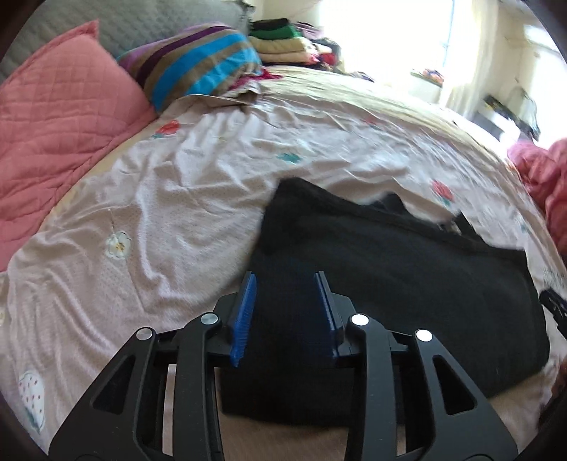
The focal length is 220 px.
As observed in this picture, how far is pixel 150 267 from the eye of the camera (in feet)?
0.581

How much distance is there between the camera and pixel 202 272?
18.2 cm

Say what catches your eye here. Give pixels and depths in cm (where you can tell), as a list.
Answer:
- striped pillow (198, 71): 44.8 cm
- pink quilted pillow (53, 134)
- strawberry-print bedsheet (170, 212): 22.7 cm
- black garment (389, 283): 16.2 cm

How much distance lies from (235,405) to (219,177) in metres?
0.250

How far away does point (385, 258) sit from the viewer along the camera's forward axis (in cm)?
18.4

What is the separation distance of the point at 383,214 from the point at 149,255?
0.835 feet

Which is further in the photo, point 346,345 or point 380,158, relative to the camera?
point 380,158

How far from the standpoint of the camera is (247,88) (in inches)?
19.20

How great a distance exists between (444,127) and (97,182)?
3.830 feet

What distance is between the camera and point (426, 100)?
1923mm

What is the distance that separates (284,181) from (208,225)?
0.092m

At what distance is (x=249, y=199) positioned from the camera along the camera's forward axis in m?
0.252

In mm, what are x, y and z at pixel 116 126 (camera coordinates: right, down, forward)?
(-384, -231, 354)

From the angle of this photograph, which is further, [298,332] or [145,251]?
[145,251]

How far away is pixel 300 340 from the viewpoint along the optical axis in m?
0.129

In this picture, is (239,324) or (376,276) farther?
(376,276)

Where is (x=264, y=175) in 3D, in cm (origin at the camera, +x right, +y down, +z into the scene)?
(-2.4, -6.8, 28.1)

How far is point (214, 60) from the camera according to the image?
0.483 metres
